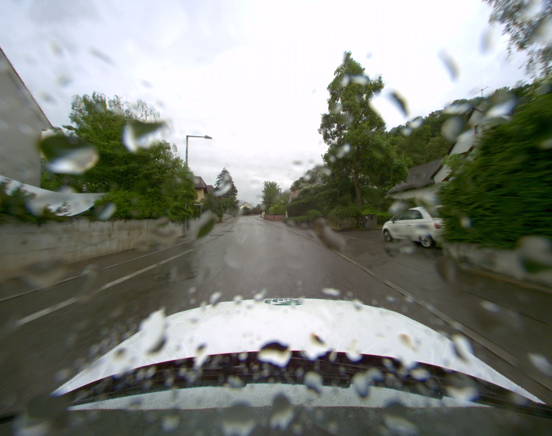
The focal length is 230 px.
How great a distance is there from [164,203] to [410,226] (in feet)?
42.5

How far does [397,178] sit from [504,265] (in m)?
18.7

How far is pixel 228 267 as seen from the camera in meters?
6.89

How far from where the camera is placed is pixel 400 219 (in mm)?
9466

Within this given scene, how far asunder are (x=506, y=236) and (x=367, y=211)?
14693 millimetres

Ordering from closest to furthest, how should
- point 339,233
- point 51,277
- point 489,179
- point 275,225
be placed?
point 489,179, point 51,277, point 339,233, point 275,225

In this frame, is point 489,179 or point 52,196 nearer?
point 489,179

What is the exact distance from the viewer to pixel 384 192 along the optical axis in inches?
1554

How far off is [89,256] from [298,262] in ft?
24.9

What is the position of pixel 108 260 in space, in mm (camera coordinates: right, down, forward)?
(-6107, 1533, 8469)

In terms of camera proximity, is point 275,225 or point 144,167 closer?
point 144,167

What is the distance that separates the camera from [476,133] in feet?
17.6

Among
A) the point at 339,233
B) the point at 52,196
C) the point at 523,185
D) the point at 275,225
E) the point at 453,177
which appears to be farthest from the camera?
the point at 275,225

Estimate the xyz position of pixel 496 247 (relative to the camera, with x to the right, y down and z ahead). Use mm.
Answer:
(4815, 638, 4895)

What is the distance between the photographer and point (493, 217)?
4839 mm

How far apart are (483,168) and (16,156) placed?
16420 mm

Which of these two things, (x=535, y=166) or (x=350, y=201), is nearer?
(x=535, y=166)

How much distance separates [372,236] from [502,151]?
7822 mm

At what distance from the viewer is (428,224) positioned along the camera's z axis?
8.04 meters

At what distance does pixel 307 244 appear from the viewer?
1056 centimetres

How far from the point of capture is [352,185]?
21994mm

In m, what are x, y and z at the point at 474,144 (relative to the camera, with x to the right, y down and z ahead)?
(4.85, -1.76, 5.42)

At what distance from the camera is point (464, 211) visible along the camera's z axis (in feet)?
18.1
